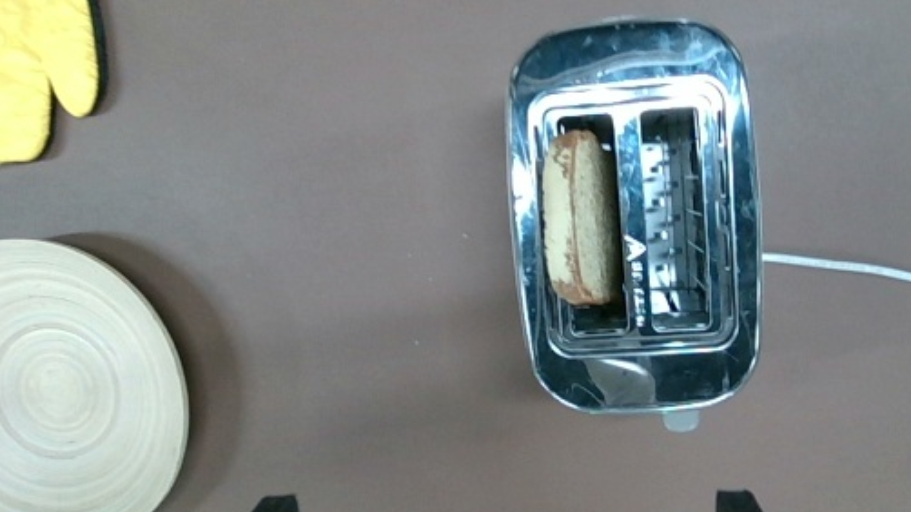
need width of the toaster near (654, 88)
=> That'd be about 15.4 cm.
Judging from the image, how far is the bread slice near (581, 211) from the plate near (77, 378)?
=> 54.3 cm or so.
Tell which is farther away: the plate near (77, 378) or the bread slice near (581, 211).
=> My answer is the plate.
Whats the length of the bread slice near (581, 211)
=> close to 10.2 cm
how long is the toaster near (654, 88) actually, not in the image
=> close to 24.7 cm
